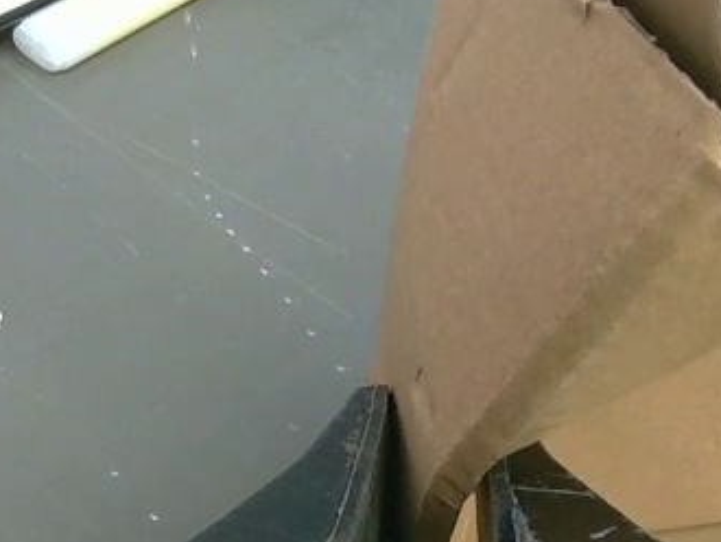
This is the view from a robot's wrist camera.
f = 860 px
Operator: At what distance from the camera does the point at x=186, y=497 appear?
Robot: roughly 23.3 centimeters
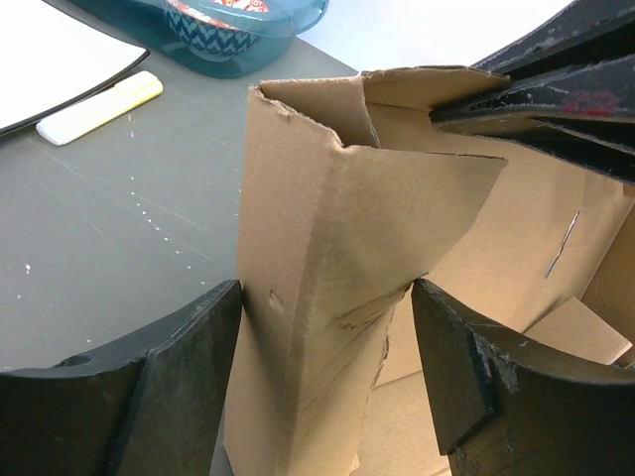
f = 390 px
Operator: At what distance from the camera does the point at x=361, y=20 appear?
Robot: roughly 56.4 centimeters
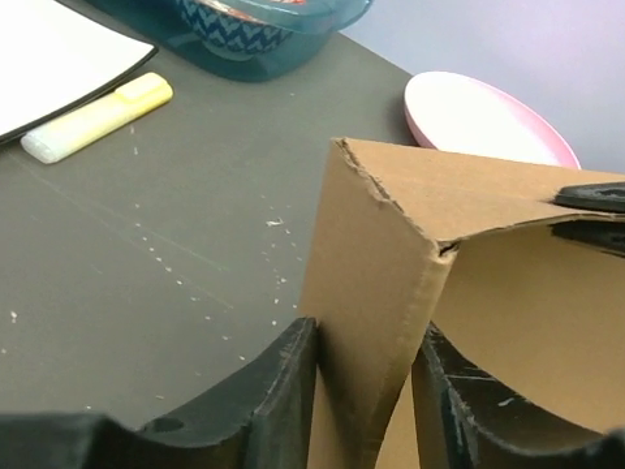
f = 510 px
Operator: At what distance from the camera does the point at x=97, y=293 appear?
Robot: roughly 27.8 centimeters
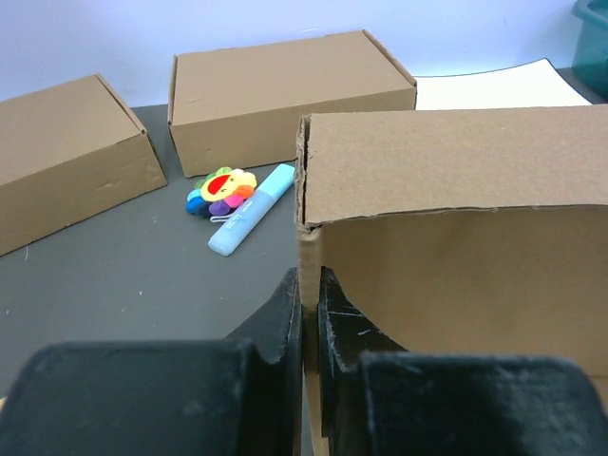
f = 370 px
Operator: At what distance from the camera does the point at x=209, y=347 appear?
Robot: roughly 3.4 centimeters
